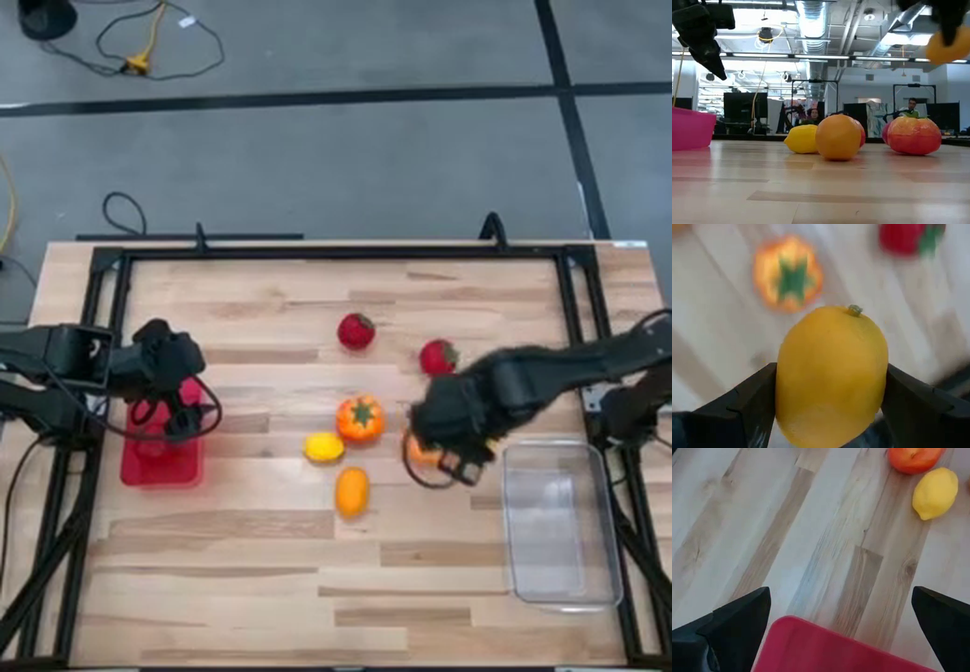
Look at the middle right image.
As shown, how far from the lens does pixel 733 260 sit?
236mm

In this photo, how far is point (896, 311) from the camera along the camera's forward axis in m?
0.307

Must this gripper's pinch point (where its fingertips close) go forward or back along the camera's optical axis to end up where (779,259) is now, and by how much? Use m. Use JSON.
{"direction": "forward", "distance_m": 0.081}

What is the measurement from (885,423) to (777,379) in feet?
0.953

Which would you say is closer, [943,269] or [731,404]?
[731,404]

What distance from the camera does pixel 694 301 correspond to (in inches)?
9.36

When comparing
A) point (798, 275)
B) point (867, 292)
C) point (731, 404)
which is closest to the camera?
point (731, 404)

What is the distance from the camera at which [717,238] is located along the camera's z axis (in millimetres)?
225

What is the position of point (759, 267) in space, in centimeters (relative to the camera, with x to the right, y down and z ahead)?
(-6.1, -6.7, 19.3)

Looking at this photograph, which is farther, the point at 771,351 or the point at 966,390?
the point at 966,390

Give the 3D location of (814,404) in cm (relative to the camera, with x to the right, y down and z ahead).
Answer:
(-0.3, 2.9, 8.5)

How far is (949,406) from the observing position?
2.50 inches

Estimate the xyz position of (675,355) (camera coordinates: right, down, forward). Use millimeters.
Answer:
(-192, 25, 250)

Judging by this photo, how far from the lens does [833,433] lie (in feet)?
0.289

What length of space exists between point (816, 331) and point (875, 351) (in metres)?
0.027

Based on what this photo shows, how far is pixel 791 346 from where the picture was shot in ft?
0.295

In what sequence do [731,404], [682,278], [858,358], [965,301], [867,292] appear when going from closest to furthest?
[731,404] → [858,358] → [682,278] → [867,292] → [965,301]

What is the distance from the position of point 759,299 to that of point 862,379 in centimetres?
20.7

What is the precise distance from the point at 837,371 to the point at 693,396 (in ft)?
0.905

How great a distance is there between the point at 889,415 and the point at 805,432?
0.039 metres

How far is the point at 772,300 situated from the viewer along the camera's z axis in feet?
0.696

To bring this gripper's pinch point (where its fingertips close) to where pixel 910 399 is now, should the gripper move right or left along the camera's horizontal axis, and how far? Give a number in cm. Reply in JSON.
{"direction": "right", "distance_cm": 3.0}

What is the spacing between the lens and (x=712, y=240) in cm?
22.5

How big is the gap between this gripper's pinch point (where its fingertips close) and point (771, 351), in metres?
0.185

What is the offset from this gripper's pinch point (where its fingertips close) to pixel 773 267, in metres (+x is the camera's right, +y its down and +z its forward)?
(-0.049, -0.086, 0.083)

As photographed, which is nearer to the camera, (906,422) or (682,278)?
(906,422)

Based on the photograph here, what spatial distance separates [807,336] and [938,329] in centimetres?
31.4
